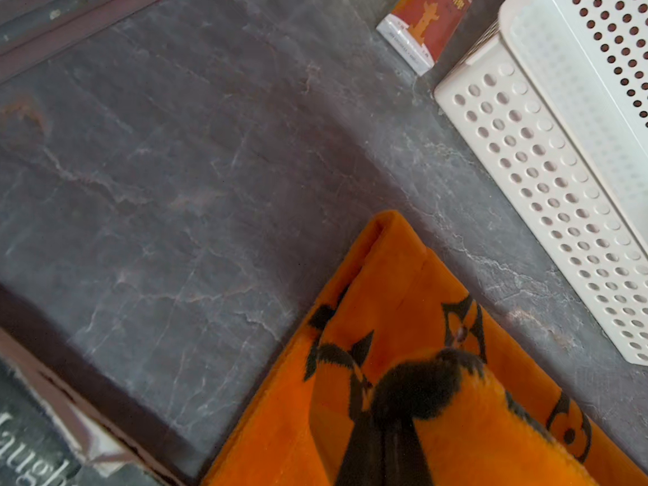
The real-world distance between pixel 149,97 and pixel 309,147 is approximately 8.7 centimetres.
Seen from the camera, of pixel 588,79 and pixel 309,147 the further one is pixel 588,79.
The distance separating pixel 588,79 and pixel 150,398 is roughly 47.9 centimetres.
Pixel 259,352 lies at roughly 21.2 centimetres from the camera.
From the viewpoint of this photo, pixel 70,481 is 16.4 centimetres away.
Pixel 259,352 lies at a distance from pixel 169,342 of about 4.3 centimetres.
Measured from the camera, pixel 150,398 is 19.3 centimetres away.
From the viewpoint of this photo, pixel 149,97 is 20.7 centimetres away.
